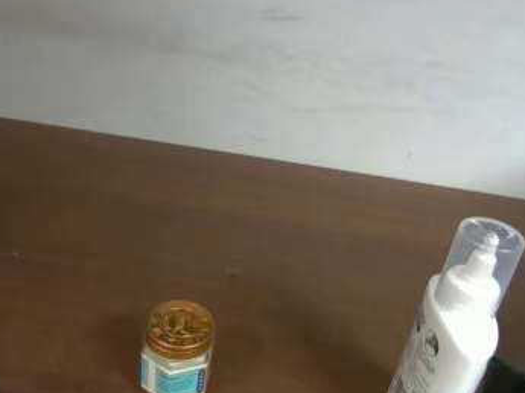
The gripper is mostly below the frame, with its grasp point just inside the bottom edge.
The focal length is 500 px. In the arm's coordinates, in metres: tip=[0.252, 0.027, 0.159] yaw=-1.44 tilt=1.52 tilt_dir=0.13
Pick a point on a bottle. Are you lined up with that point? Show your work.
Bottle: pixel (449, 348)
Going straight down, the gripper lands: below the picture
Offset right in the picture ≈ 0.109 m
Offset up in the picture ≈ 0.105 m
Picture right, in the arm's axes = (cos(yaw), sin(yaw)) = (cos(-1.44), sin(-1.44)) = (0.130, -0.991)
Picture up, in the arm's axes = (-sin(yaw), cos(yaw)) = (0.991, 0.130)
Move = offset right × picture right + offset up × picture up = 0.109 × (0.130, -0.991) + 0.105 × (0.991, 0.130) = (0.118, -0.094) m
Goal = tip + move = (0.252, 0.027) + (0.118, -0.094) = (0.370, -0.067) m
Distance to move = √(0.118² + (-0.094)²) = 0.151 m
Lined up (within 0.02 m)? 0.151 ≥ 0.02, so no
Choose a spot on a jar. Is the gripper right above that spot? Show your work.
Jar: pixel (178, 354)
Going straight down, the gripper lands: below the picture
Offset right in the picture ≈ -0.020 m
Offset up in the picture ≈ 0.130 m
Picture right, in the arm's axes = (cos(yaw), sin(yaw)) = (cos(-1.44), sin(-1.44)) = (0.130, -0.991)
Picture up, in the arm's axes = (-sin(yaw), cos(yaw)) = (0.991, 0.130)
Move = offset right × picture right + offset up × picture up = -0.020 × (0.130, -0.991) + 0.130 × (0.991, 0.130) = (0.126, 0.037) m
Goal = tip + move = (0.252, 0.027) + (0.126, 0.037) = (0.378, 0.064) m
Distance to move = √(0.126² + 0.037²) = 0.131 m
Lined up (within 0.02 m)? 0.131 ≥ 0.02, so no
